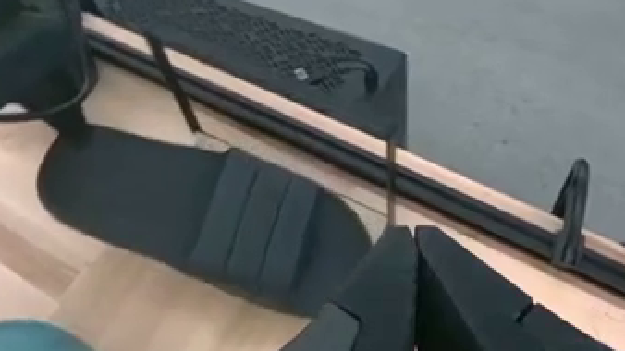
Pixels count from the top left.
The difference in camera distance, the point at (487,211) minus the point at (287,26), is -20.6 in.
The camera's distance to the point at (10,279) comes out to 21.8 in.
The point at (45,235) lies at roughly 22.5 in from the camera.
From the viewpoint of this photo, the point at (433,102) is 65.0 in away.
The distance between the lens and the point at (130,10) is 43.5 in.
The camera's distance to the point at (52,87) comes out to 15.6 in.
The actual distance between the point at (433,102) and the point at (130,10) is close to 34.2 in.
